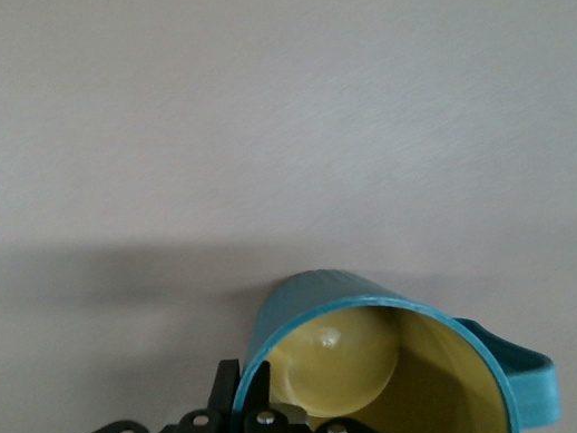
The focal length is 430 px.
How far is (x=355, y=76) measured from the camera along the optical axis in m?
0.208

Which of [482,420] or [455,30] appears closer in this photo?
[482,420]

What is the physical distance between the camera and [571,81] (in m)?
0.212

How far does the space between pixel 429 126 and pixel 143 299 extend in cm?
16.2

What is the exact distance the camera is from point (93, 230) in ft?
0.671

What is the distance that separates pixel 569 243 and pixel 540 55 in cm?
9.2

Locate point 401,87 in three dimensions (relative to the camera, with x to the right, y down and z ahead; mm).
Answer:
(54, -62, 209)

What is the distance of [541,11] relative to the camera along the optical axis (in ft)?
0.691

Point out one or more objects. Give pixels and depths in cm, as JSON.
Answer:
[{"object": "cup", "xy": [381, 382], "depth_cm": 19.3}]

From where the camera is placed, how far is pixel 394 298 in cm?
12.8

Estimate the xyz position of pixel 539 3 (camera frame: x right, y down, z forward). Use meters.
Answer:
(0.119, -0.101, 0.210)

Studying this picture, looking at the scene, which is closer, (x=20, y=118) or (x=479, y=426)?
(x=479, y=426)

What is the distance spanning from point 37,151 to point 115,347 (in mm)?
102

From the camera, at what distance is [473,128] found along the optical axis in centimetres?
21.1

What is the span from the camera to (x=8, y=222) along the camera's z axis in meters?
0.203

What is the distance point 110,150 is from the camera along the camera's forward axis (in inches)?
8.02

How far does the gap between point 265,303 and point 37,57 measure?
16.0 centimetres

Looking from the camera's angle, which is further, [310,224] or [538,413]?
[310,224]
